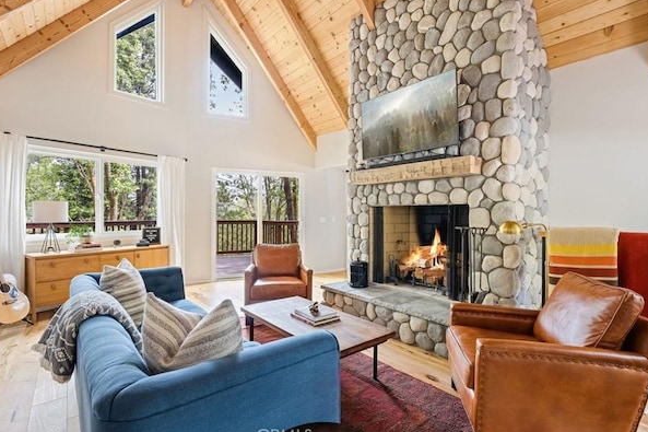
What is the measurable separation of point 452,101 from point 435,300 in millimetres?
1925

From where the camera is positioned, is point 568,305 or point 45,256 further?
point 45,256

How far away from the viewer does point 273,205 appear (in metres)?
6.45

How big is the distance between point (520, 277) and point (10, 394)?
3.86 meters

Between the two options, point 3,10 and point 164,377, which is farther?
point 3,10

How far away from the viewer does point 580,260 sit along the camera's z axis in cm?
271

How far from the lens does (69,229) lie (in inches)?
175

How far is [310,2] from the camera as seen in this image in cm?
449

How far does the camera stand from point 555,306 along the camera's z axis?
2.01m

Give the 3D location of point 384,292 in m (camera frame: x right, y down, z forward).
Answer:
(0.66, 0.84, 3.72)

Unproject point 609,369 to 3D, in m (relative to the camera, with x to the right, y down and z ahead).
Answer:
(1.24, 0.66, 1.47)

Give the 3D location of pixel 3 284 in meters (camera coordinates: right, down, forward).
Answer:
(-3.09, 0.66, 3.26)

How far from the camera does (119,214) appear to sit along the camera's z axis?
16.0ft

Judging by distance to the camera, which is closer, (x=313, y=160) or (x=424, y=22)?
(x=424, y=22)

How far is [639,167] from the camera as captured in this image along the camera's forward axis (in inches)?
113

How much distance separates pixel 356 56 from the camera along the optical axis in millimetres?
4304

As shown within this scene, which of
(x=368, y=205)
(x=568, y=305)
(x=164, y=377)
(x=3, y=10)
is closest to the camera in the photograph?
(x=164, y=377)

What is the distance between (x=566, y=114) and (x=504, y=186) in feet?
4.00

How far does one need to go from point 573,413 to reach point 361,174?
296cm

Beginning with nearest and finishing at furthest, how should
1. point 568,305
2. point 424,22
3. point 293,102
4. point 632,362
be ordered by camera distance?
1. point 632,362
2. point 568,305
3. point 424,22
4. point 293,102

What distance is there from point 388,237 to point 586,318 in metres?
2.52

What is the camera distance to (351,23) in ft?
14.3

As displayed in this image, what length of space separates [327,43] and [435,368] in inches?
172
